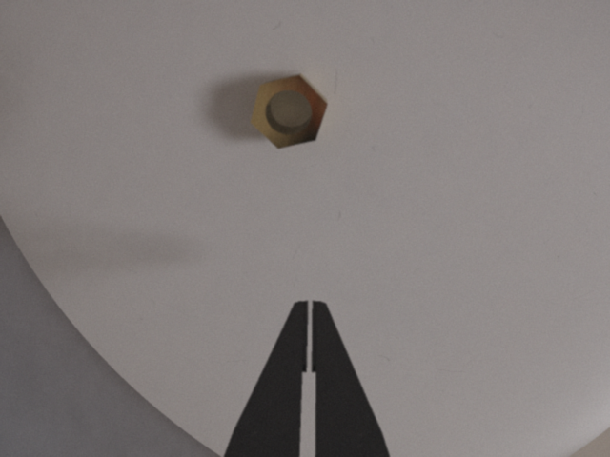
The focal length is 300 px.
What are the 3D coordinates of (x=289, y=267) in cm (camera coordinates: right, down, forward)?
(-0.6, 1.5, 12.1)

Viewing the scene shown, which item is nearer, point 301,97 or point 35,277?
point 301,97

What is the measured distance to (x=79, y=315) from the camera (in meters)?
0.153

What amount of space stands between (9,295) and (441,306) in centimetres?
56.8

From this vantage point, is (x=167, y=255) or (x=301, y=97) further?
(x=167, y=255)

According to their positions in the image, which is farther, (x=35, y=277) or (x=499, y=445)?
(x=35, y=277)

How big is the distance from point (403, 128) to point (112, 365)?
24.3 centimetres

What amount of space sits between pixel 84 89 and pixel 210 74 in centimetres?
5.2

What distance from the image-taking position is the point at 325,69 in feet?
0.267

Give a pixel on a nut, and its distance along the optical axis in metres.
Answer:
(278, 129), 0.084 metres

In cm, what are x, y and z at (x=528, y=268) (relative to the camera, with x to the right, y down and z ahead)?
(10.8, 1.9, 11.8)

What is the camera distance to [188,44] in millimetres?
77

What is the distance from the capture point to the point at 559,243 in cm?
11.0

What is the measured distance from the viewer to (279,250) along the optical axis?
0.117 metres

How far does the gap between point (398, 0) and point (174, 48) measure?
6.9 centimetres

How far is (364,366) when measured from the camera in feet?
0.519

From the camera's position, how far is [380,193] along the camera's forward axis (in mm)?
102

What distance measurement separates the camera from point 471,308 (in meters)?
0.132
